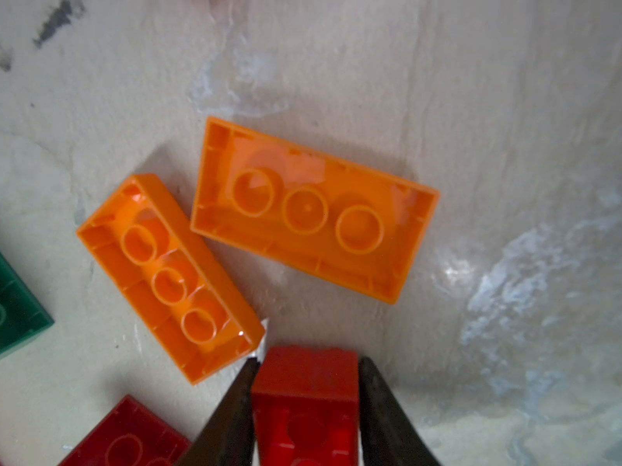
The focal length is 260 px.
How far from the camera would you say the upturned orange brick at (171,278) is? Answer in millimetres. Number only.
92
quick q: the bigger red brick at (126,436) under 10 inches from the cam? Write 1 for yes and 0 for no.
1
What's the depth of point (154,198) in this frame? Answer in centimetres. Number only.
8.1
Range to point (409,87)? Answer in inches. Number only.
2.9
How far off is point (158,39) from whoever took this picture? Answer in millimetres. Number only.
81
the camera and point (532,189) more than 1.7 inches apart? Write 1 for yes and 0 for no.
1
